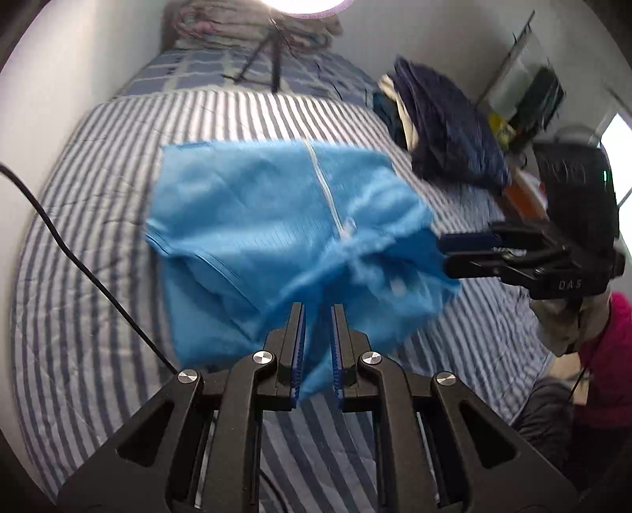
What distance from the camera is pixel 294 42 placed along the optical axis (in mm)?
805

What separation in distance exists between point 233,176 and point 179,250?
9.8 centimetres

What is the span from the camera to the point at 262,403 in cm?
6.0

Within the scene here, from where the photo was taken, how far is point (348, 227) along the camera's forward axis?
0.765ft

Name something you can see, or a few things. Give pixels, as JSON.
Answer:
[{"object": "striped bedcover", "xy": [98, 157]}]

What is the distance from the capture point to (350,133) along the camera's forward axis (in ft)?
1.477

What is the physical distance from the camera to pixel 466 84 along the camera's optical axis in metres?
1.549

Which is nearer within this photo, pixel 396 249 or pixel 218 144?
pixel 396 249

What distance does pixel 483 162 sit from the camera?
0.404 metres

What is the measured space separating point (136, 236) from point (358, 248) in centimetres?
20.9

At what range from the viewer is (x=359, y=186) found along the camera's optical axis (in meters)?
0.284

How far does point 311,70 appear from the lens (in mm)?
749

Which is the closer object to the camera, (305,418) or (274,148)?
(305,418)

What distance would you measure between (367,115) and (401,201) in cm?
40.2

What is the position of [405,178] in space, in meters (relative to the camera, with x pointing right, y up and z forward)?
(0.159, 0.132, 0.409)

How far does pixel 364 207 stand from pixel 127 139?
0.367 m

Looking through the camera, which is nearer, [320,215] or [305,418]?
[305,418]

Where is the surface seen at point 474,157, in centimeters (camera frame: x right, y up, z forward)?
(32.0, 19.0, 39.1)
